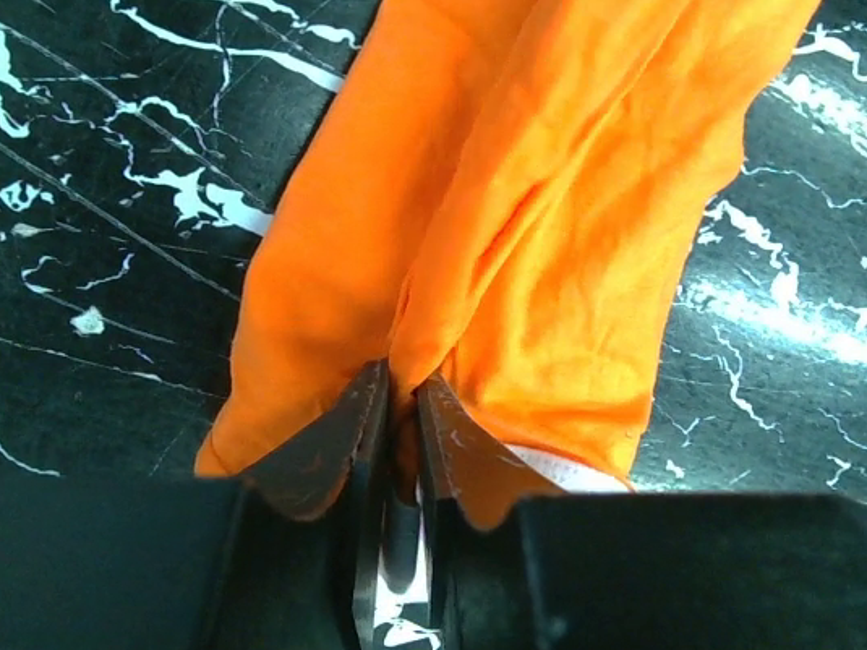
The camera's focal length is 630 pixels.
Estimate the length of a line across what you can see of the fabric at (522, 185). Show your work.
Physical span ≈ 9.1 cm
Edge pixels: (332, 103), (685, 255)
Span in the image = √((685 - 332)² + (255 - 103)²) = 384 px
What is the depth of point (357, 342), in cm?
14.0
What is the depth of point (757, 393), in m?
0.191
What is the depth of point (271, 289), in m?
0.138
